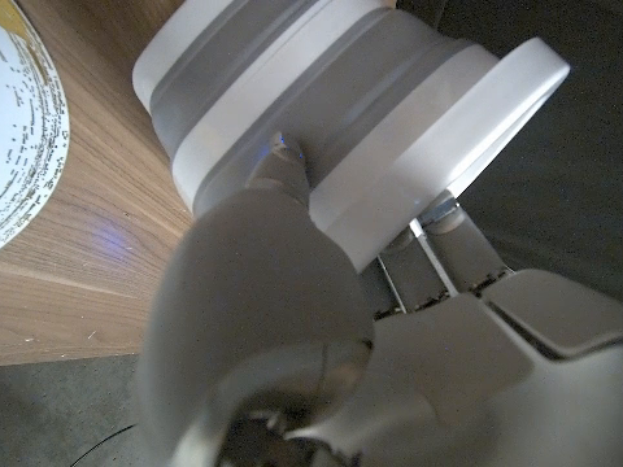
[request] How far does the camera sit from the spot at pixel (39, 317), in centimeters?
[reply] roughly 36 cm
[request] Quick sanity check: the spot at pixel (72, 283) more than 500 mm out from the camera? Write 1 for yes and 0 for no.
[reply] 0
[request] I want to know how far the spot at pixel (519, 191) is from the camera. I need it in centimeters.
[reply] roughly 60 cm
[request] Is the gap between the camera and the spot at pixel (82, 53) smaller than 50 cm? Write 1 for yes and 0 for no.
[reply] 1
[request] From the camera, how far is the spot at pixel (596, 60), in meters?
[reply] roughly 0.35 m
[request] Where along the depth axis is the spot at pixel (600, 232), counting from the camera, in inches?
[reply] roughly 20 in
